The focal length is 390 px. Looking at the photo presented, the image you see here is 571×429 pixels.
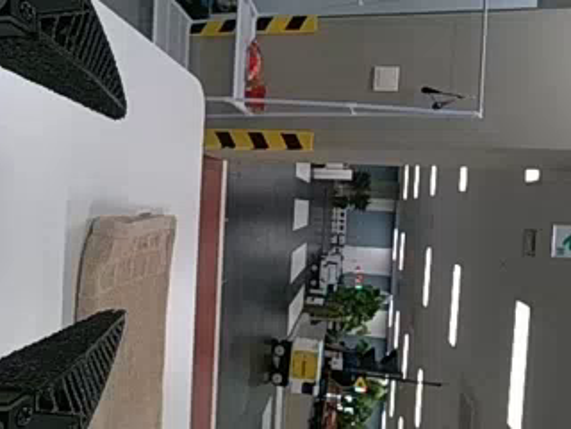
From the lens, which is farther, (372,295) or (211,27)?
(372,295)

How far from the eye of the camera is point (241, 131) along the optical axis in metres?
2.12

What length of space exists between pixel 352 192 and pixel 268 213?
29.547 feet

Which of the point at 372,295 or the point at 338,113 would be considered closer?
the point at 338,113

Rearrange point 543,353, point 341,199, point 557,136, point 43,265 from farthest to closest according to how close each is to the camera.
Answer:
point 341,199, point 543,353, point 557,136, point 43,265

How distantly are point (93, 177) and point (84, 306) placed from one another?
119 mm

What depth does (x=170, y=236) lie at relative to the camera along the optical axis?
18.92 inches

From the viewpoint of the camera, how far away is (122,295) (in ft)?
1.29

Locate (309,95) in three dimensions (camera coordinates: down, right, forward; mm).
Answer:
(-633, 127, 2058)

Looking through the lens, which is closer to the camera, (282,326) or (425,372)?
(282,326)

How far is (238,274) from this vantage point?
12.207ft

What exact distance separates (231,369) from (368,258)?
407.00 inches

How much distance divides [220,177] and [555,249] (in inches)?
97.67

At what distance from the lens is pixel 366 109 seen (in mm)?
1990

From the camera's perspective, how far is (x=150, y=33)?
184.2cm

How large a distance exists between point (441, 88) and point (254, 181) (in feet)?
8.09

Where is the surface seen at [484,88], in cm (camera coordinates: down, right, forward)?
(-61.5, 97.0, 188.9)

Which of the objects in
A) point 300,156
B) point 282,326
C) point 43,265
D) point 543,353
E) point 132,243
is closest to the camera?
point 43,265

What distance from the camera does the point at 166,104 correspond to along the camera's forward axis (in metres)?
0.48

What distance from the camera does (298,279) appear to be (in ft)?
24.86

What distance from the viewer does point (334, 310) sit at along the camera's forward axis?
28.784ft

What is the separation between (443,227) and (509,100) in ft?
18.95

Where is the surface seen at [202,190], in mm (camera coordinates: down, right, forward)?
(-173, -596, 2762)
